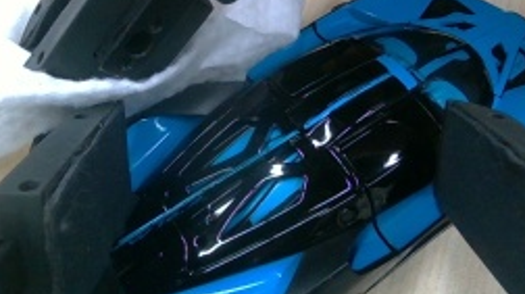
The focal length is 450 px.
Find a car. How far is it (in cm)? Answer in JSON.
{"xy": [284, 159], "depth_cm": 9.1}
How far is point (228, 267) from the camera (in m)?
0.083
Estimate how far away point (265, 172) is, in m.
0.090
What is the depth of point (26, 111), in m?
0.090
